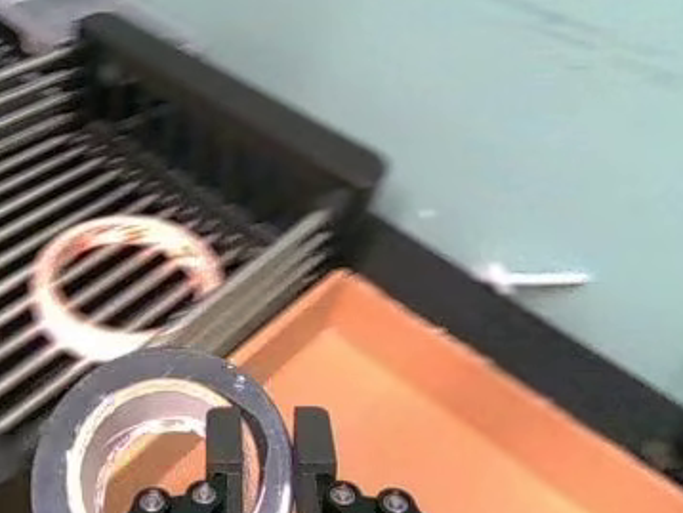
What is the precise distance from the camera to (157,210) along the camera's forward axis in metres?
0.444

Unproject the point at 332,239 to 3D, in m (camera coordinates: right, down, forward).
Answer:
(-0.005, -0.009, 0.388)

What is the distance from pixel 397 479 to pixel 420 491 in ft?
0.036

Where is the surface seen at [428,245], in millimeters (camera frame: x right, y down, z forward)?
(54, -8, 494)

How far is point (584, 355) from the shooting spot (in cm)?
44.9

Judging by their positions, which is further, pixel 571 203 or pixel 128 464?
pixel 571 203

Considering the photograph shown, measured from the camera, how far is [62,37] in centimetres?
49.7

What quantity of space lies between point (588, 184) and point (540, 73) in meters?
0.065

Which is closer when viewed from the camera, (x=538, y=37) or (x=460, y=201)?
(x=538, y=37)

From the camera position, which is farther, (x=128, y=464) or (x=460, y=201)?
(x=460, y=201)

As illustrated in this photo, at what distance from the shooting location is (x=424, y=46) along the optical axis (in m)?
0.441

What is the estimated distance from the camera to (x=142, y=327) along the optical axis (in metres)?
0.371

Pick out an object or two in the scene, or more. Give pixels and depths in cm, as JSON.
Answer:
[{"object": "black slatted crate", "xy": [226, 128], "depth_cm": 40.6}]

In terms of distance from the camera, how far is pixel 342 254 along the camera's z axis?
403 millimetres

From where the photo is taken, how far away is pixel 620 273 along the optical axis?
1.422ft

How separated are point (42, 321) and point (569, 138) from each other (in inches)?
11.37

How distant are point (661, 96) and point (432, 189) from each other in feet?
0.480

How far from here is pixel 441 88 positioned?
0.447 m
